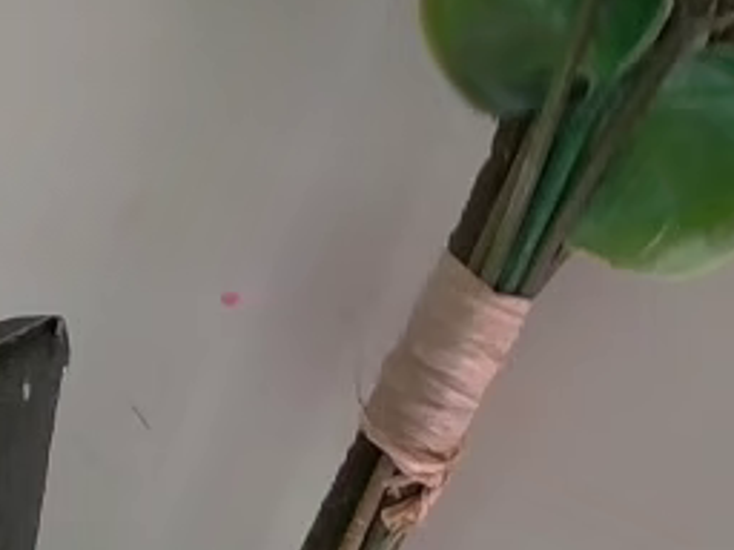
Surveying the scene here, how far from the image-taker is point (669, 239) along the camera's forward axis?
0.445 ft

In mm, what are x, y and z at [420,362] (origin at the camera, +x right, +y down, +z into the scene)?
(6, 11, 140)

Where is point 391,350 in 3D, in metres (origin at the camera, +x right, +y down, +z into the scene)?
(0.003, 0.010, 0.145)

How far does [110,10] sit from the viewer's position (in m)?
0.161

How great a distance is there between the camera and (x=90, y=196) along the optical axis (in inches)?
6.30

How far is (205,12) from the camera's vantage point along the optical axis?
16.1 centimetres

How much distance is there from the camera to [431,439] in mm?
140

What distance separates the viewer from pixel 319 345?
15.9 centimetres

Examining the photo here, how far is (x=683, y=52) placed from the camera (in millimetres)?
121

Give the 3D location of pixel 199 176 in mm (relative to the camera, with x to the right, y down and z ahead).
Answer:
(-24, -14, 161)

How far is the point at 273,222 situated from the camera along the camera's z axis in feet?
0.526

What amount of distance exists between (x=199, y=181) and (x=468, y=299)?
0.046 m

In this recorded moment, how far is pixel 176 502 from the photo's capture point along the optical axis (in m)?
0.158
